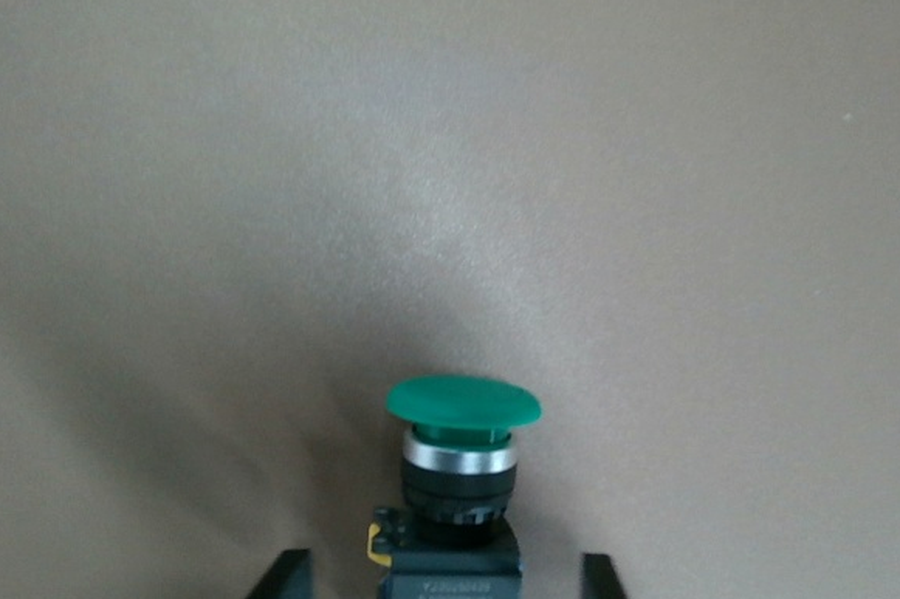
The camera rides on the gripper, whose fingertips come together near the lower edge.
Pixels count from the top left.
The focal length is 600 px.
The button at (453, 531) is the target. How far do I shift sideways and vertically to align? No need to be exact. right: 0 centimeters; up: 2 centimeters
